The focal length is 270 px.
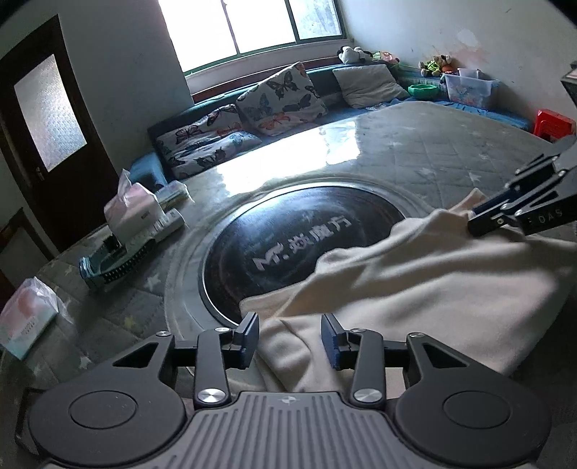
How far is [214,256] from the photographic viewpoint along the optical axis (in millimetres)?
309

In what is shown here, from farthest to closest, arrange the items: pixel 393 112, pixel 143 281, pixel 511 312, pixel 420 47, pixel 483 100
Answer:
1. pixel 420 47
2. pixel 483 100
3. pixel 393 112
4. pixel 143 281
5. pixel 511 312

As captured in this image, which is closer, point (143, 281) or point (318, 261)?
point (318, 261)

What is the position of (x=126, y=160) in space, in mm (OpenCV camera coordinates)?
(-1254, -719, 1694)

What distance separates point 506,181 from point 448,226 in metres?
0.191

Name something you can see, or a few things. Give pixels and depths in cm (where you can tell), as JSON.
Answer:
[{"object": "sofa", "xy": [155, 177], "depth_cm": 119.2}, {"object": "window", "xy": [252, 25]}, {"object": "white tissue box", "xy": [132, 209], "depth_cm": 36.0}, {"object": "black round plate", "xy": [288, 224], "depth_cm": 32.2}, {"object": "cream garment", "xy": [414, 274], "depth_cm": 19.3}]

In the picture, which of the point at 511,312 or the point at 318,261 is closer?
the point at 511,312

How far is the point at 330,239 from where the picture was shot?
0.924ft

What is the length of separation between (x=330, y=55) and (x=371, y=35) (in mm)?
550

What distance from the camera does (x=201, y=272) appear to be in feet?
0.963

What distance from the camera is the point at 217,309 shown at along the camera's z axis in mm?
246

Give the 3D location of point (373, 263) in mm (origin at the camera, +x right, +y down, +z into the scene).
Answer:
(67, 8, 212)

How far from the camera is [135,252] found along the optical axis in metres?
0.326

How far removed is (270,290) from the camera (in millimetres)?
249

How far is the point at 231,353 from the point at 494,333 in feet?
0.504

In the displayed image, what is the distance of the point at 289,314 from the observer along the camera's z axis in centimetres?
20.1

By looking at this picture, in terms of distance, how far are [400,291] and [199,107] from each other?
1.980 meters

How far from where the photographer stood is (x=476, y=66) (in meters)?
1.396
